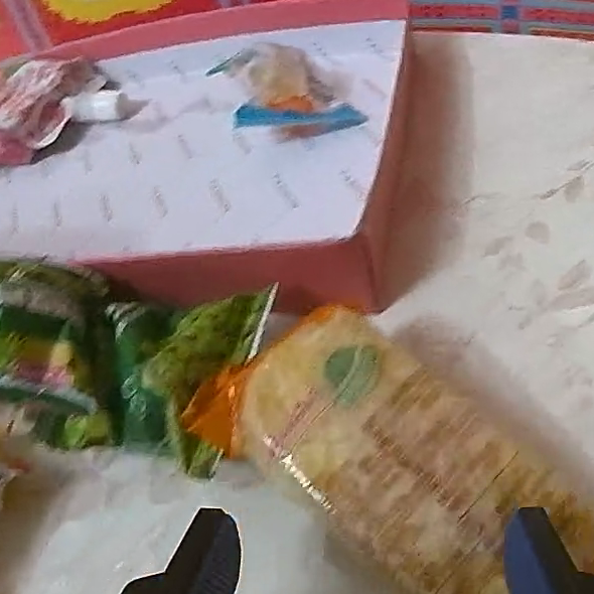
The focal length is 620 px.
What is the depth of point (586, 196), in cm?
20.2
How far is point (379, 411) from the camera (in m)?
0.134
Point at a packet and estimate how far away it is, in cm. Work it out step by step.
Position in the image: (336, 410)
Endpoints: (363, 556), (486, 420)
Span in the image = √((486 - 363)² + (556 - 420)²) = 183 px
True span ≈ 4.0 cm
Distance from the camera = focal length · true span / span in the image = 620 · 4.0 / 183 = 13.6 cm
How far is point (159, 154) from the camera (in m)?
0.250
